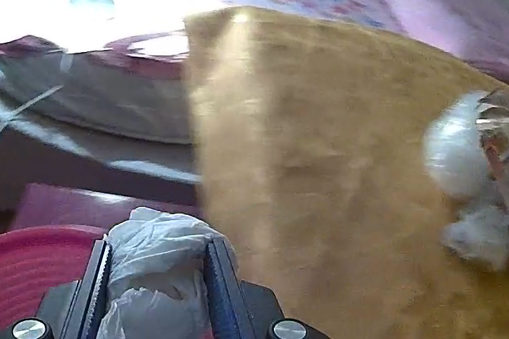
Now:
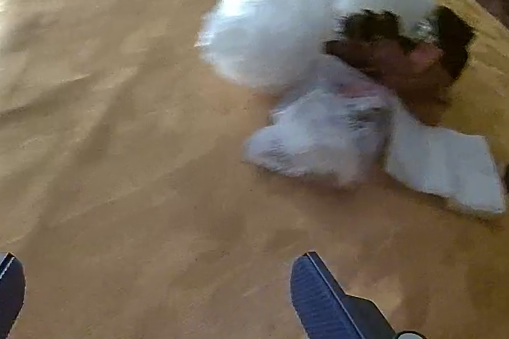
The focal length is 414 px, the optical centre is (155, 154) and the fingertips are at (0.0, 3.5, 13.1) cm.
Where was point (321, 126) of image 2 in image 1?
[490, 230]
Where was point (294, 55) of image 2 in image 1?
[477, 176]
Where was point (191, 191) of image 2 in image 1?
[410, 255]
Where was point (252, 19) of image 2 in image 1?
[458, 146]
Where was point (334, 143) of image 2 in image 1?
[495, 243]
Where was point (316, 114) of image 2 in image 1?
[488, 221]
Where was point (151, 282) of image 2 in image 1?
[389, 309]
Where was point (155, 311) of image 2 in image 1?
[392, 327]
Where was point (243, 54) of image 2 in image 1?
[448, 170]
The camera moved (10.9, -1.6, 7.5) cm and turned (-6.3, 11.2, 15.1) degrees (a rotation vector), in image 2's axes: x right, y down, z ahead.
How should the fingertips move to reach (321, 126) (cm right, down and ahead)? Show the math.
Match in image 1: (490, 230)
Lens distortion: too large to triangulate
Depth by eye ~ 17.1 cm
Right of the camera ~ 7.3 cm
Down from the camera ~ -1.2 cm
From the fingertips = (right, down, depth) - fingertips = (7.3, -1.2, 17.1) - (0.0, 3.5, 13.1) = (7.3, -4.7, 4.0) cm
If I closed now, would that point be between the fingertips? no
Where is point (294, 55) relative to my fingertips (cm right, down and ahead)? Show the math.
Match in image 1: (477, 176)
Lens distortion: too large to triangulate
Depth by eye ~ 19.5 cm
Right of the camera ~ 7.0 cm
Down from the camera ~ -5.0 cm
From the fingertips = (right, down, depth) - fingertips = (7.0, -5.0, 19.5) - (0.0, 3.5, 13.1) = (7.0, -8.5, 6.4) cm
If I closed now, would that point be between the fingertips? no
